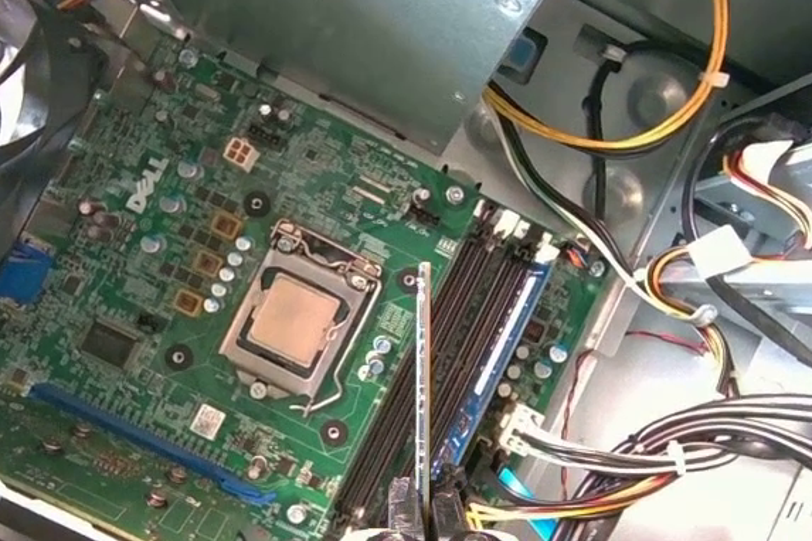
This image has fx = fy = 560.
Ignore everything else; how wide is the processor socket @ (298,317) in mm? 50
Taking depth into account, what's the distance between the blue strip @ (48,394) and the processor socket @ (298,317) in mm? 107
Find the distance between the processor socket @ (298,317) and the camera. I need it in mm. 243
